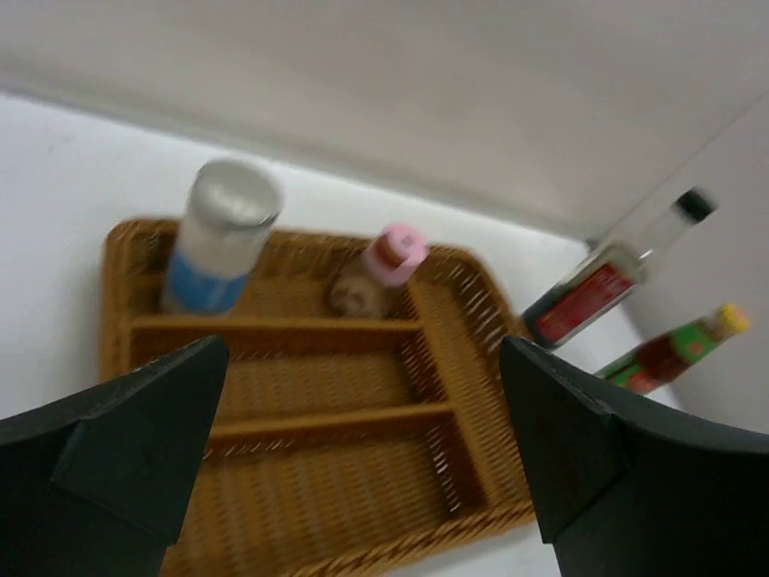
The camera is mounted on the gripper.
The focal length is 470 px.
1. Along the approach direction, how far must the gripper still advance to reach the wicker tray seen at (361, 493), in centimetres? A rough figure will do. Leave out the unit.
3
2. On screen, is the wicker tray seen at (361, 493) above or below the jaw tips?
below
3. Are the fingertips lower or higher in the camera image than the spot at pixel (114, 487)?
higher
